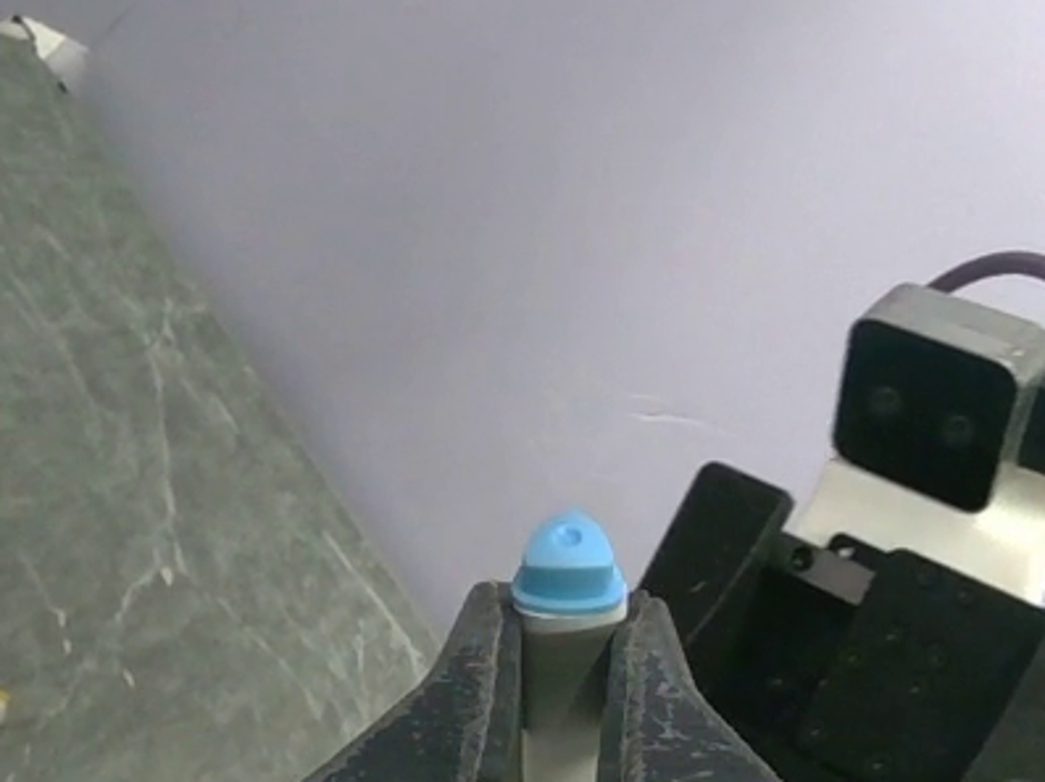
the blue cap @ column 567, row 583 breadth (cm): 1.1
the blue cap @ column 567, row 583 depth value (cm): 12.9
